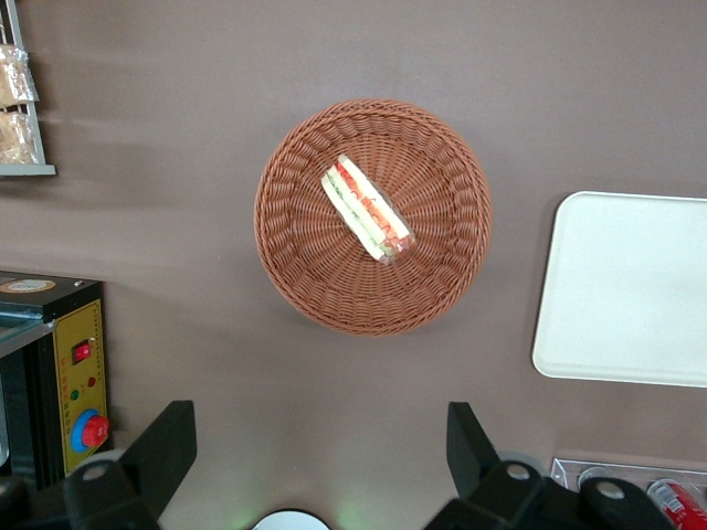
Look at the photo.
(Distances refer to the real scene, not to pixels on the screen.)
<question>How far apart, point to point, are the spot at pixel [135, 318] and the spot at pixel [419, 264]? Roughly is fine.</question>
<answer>approx. 42 cm</answer>
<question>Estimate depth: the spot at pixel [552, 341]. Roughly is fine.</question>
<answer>approx. 61 cm</answer>
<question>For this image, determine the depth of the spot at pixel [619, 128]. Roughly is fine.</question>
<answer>approx. 54 cm</answer>
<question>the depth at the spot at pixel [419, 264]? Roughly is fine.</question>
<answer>approx. 58 cm</answer>
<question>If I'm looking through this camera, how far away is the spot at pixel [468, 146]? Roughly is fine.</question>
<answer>approx. 55 cm</answer>
